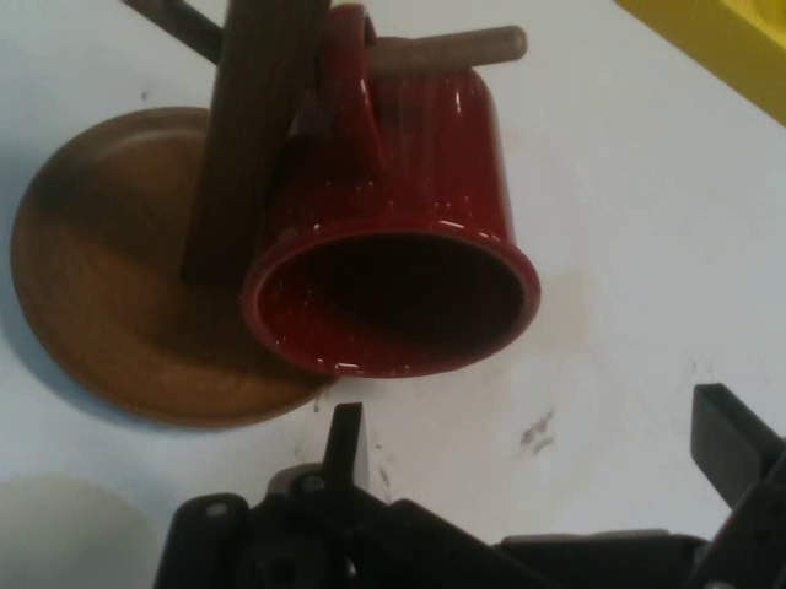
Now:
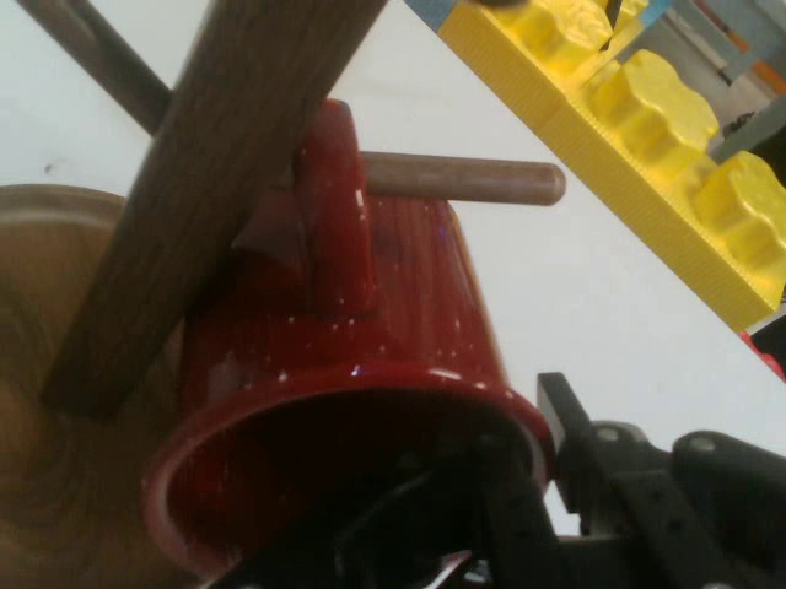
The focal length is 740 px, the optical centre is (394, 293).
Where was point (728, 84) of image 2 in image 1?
out of view
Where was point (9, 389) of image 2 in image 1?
[157, 272]
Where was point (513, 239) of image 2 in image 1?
[559, 81]
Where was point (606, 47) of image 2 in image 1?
out of view
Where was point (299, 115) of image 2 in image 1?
[312, 30]
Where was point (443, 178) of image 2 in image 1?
[430, 55]
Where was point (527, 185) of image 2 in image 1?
[495, 48]
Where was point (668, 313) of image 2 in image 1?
[723, 125]
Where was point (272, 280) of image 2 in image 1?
[321, 156]
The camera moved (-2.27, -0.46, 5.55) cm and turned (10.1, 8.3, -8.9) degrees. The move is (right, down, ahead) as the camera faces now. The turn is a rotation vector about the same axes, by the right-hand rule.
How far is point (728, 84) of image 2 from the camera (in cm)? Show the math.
Match in image 1: out of view, so can't triangulate
Depth by eye ~ 246.1 cm
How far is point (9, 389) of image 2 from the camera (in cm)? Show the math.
Match in image 1: (157, 272)
Lens distortion: small
Without the rotation = (157, 272) rotated by (-10.1, -8.3, 8.9) degrees = (27, 358)
Disparity in y = 358 - 389 = -31 px
Pixels from centre = 358 - 293 = 65 px
Depth = (focal length * move down - pixels from centre * move ahead) / disparity = (740 * (-0.46) - 65 * 5.55) / (-31) = (-340.4 - 360.75) / (-31) = -701.15 / (-31) = 22.6 cm
